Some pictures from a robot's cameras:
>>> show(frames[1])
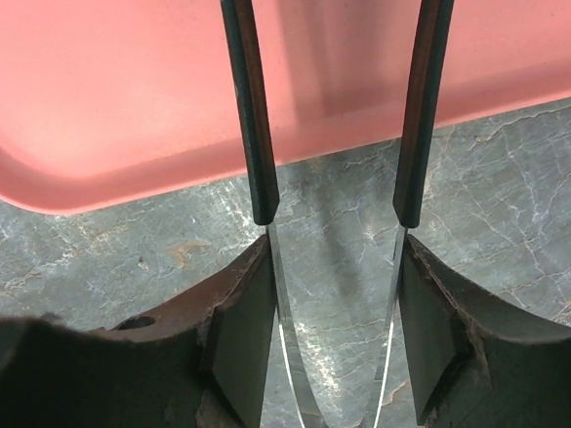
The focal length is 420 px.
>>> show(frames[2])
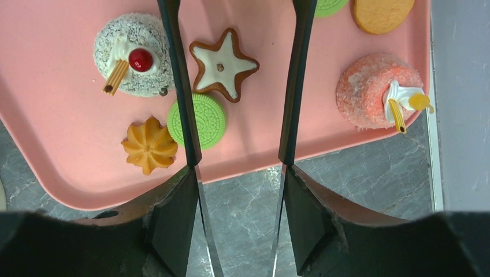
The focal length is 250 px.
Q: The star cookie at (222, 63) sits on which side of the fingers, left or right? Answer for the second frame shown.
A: left
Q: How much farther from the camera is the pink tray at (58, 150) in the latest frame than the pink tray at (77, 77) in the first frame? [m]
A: 0.051 m
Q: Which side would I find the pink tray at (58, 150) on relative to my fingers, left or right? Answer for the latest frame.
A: left
